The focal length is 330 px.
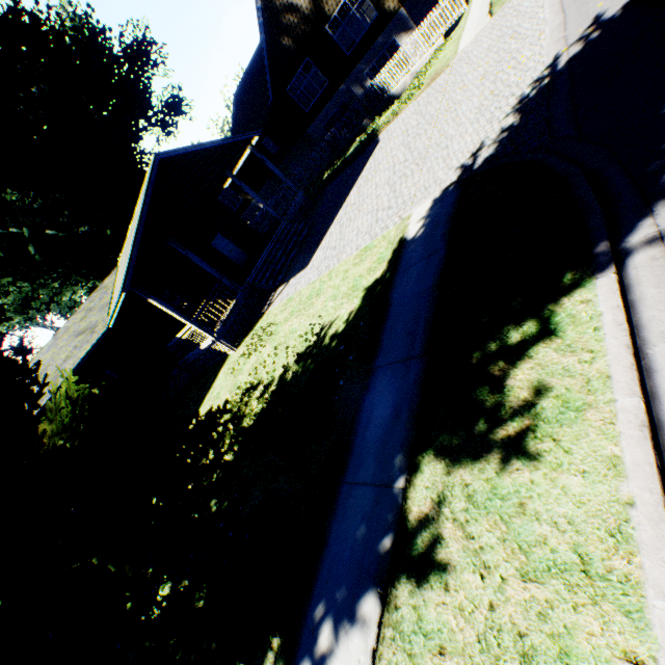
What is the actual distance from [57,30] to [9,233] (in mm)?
19220

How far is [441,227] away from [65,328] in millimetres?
20127

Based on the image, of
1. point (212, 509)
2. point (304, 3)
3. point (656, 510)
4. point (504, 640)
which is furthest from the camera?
point (304, 3)

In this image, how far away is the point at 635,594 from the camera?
198cm

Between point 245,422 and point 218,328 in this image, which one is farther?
point 218,328

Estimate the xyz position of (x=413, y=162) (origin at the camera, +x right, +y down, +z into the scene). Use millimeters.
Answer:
(2428, -5121, 10023)

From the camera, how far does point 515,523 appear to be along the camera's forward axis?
2652 millimetres

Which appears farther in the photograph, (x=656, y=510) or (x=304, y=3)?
(x=304, y=3)

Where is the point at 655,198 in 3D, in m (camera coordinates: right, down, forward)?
(3.34, -1.38, 3.44)

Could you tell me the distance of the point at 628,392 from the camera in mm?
2576

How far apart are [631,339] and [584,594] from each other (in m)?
1.98

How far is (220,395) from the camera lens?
1176cm

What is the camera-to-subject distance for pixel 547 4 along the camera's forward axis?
8.85 metres

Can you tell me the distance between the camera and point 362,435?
15.3ft

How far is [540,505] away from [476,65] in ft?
42.1

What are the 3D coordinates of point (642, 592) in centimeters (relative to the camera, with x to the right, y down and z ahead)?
(183, 154, 197)

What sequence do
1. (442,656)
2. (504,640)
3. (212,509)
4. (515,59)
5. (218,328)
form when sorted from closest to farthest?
(504,640)
(442,656)
(212,509)
(515,59)
(218,328)

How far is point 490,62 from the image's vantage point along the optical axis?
9492 mm

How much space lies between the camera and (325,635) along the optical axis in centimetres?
337

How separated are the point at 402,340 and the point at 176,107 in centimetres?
4195

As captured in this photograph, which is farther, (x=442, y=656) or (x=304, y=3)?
(x=304, y=3)

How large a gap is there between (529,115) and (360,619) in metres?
8.24

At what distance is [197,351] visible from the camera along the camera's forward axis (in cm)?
1468
